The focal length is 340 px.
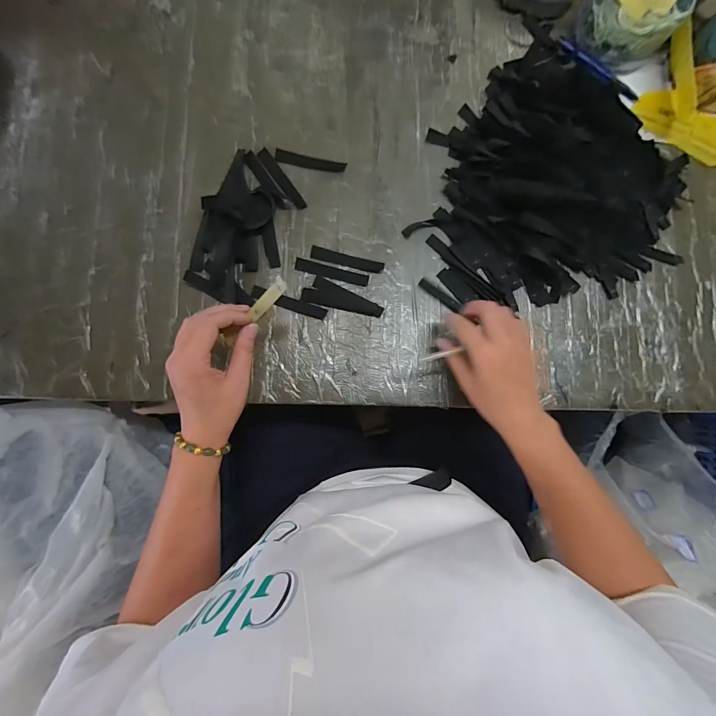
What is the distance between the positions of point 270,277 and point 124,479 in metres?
0.294

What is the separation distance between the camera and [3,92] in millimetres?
405

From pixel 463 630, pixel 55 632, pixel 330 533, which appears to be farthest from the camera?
pixel 55 632

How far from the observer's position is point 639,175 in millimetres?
430

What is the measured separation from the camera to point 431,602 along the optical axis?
19.0 centimetres

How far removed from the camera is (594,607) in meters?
0.193

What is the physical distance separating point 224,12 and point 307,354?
0.466m

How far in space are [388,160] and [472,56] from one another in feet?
0.650

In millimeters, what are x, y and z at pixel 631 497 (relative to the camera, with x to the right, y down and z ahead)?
(485, 248, 601)

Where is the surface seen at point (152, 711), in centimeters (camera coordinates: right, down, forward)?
(-9.4, 16.3, 15.5)

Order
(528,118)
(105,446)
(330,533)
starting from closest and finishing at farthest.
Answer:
1. (330,533)
2. (105,446)
3. (528,118)

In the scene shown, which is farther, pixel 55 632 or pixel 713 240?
pixel 713 240

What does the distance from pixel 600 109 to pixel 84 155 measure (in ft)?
2.073

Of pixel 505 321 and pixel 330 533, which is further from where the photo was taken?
pixel 505 321

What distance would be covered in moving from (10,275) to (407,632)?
20.54 inches

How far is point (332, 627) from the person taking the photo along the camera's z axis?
0.178 metres

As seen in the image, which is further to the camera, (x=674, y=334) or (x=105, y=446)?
(x=674, y=334)

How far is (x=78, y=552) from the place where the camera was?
35.5 centimetres

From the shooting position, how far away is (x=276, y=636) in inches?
6.89

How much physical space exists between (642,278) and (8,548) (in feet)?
2.612

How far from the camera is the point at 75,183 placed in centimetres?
40.2

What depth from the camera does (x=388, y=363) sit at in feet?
1.342

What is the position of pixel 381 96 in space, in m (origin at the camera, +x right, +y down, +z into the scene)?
(0.031, -0.348, 0.449)
